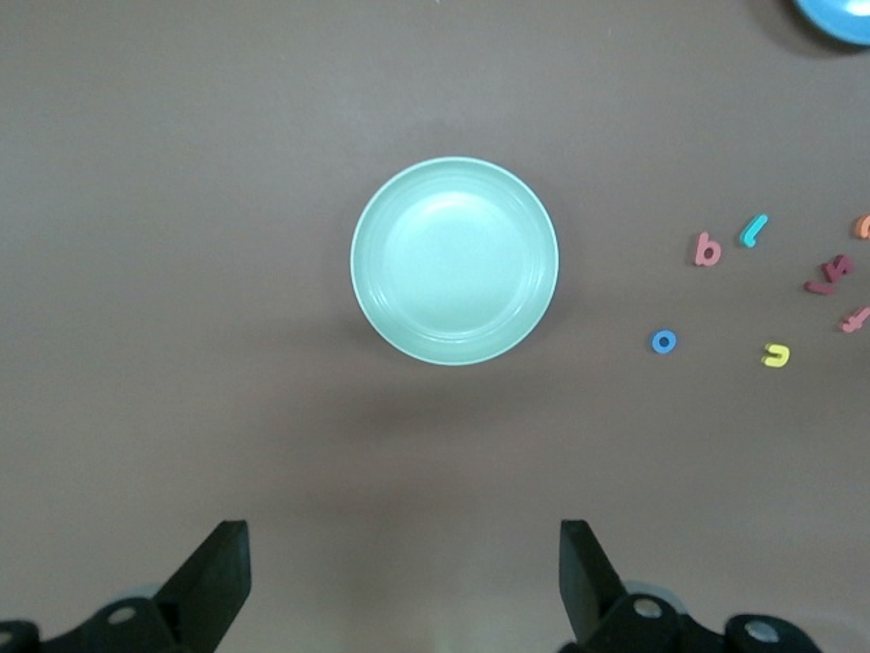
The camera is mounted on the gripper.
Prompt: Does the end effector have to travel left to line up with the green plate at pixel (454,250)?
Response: no

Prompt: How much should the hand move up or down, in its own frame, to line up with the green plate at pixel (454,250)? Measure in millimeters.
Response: up 111 millimeters

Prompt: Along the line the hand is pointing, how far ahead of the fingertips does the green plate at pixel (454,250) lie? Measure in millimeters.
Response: 365 millimeters

